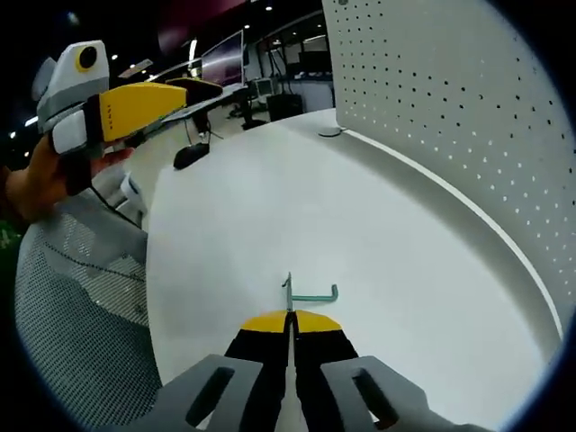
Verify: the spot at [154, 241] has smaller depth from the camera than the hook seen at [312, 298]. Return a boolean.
False
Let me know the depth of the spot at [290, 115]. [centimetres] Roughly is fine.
Maybe 222 centimetres.
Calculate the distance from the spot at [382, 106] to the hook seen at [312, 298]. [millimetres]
Roughly 312 millimetres in a straight line.
